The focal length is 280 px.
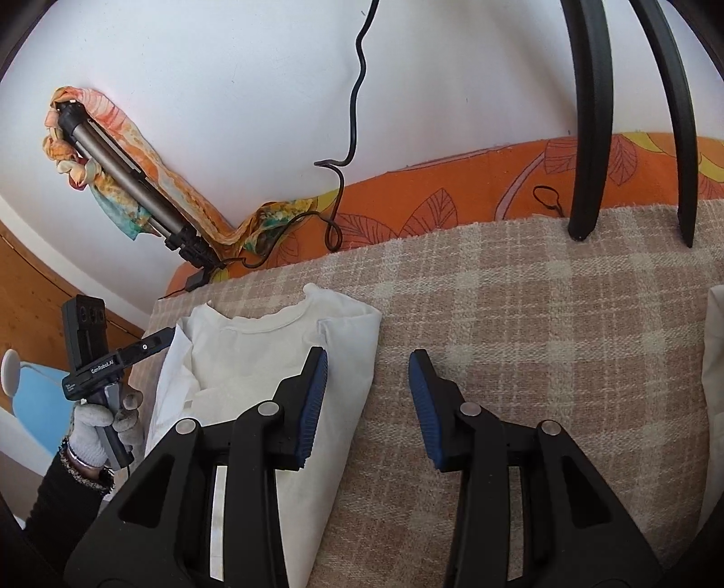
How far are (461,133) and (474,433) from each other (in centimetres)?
18.3

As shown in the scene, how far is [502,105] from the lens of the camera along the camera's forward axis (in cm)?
13.5

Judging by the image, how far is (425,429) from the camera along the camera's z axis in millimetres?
81

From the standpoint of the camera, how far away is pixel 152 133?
0.200 metres

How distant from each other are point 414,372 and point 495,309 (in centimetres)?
4.6

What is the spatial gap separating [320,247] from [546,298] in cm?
16.0

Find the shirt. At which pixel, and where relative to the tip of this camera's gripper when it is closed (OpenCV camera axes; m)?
(271, 362), offset (-0.059, 0.008, 0.038)

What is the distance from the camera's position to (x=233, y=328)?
206mm

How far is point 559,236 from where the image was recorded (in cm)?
11.1

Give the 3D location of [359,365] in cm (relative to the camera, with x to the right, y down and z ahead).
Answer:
(-0.2, 3.6, 13.4)

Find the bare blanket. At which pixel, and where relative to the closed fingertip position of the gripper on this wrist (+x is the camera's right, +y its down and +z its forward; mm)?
[543, 316], offset (75, -26, -28)

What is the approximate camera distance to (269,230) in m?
0.256

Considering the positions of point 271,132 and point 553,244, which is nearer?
point 553,244

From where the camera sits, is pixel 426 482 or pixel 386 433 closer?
pixel 426 482

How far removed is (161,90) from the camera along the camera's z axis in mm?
156

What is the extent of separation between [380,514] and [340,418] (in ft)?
0.167

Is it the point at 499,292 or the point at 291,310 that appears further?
the point at 291,310

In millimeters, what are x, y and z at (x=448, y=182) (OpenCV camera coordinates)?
(57, -73, 173)

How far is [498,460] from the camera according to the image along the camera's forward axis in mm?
55
